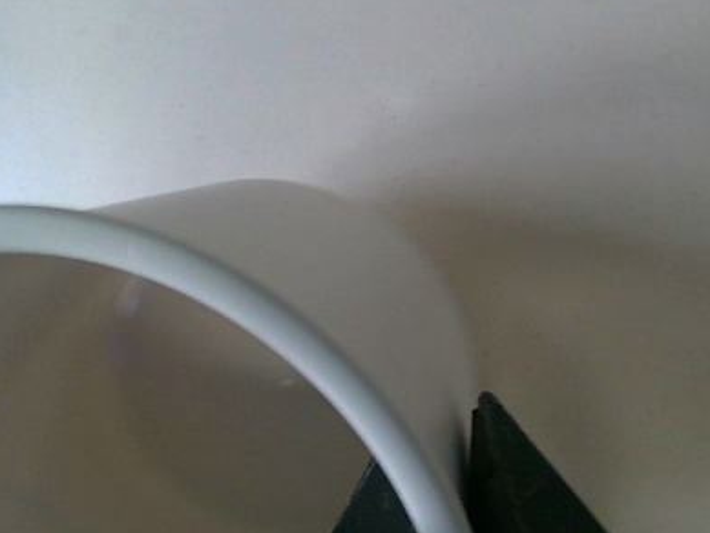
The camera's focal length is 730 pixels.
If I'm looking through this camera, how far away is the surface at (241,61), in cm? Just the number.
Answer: 17.4
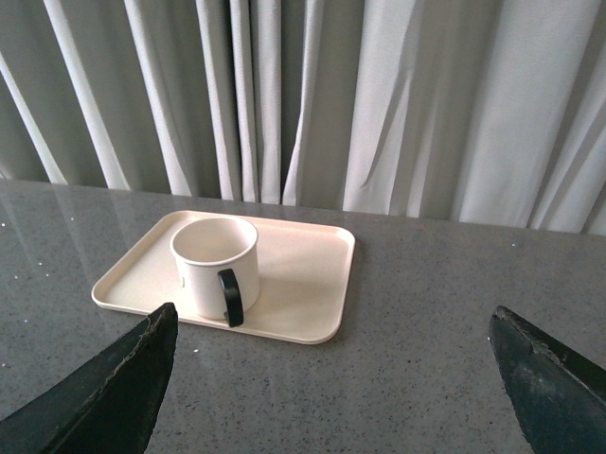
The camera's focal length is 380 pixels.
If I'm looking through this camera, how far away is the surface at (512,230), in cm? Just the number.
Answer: 59.0
